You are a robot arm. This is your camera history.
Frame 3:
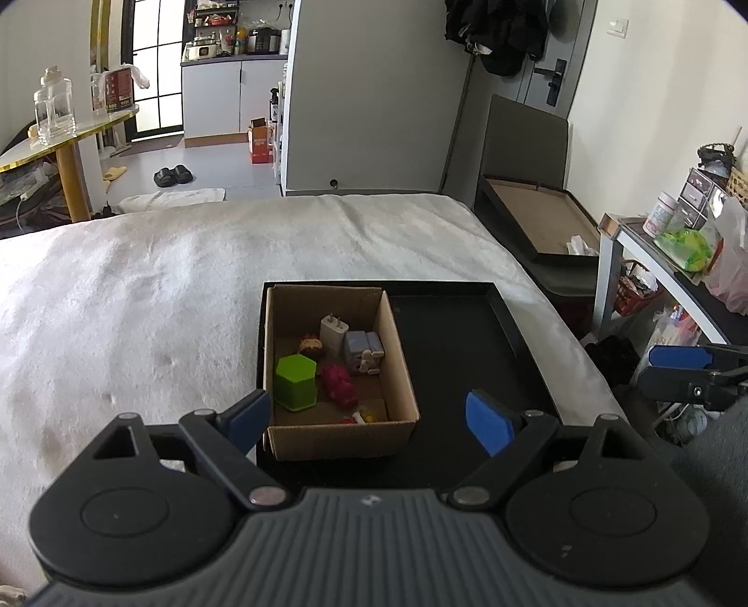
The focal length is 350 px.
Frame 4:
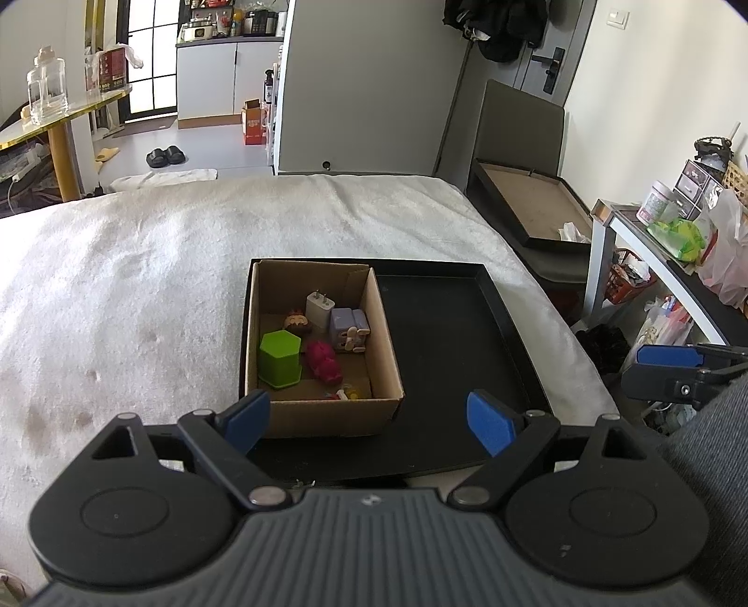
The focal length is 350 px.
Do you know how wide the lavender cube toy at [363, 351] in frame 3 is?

0.05 m

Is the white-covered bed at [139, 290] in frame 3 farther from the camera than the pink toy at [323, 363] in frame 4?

yes

